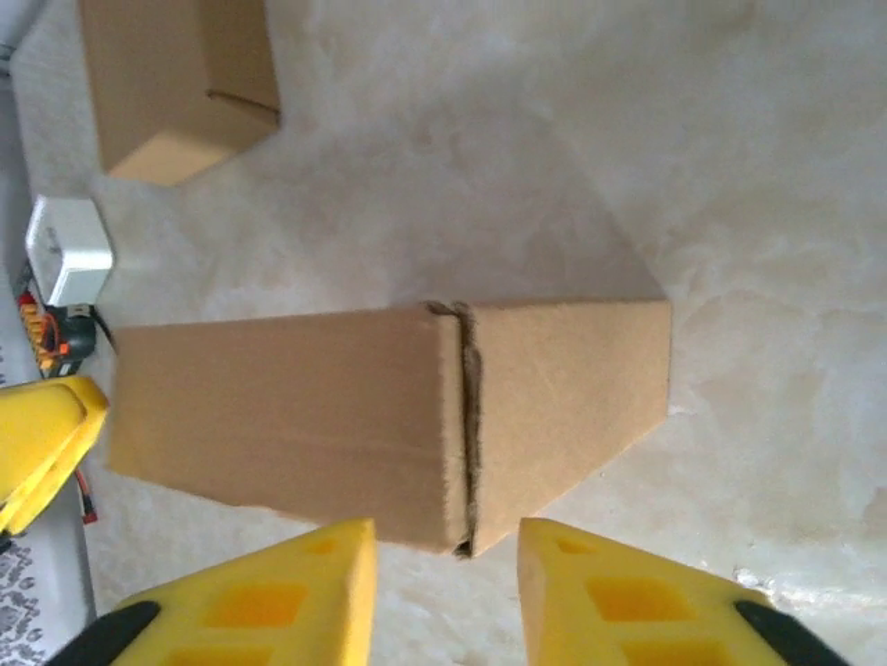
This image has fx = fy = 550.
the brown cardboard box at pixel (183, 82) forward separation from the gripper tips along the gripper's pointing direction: 30.1 centimetres
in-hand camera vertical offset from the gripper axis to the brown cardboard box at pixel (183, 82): Up by 7.0 centimetres
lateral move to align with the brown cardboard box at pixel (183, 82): Left by 16.0 centimetres
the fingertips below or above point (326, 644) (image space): Above
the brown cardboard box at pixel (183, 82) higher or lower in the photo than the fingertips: Higher
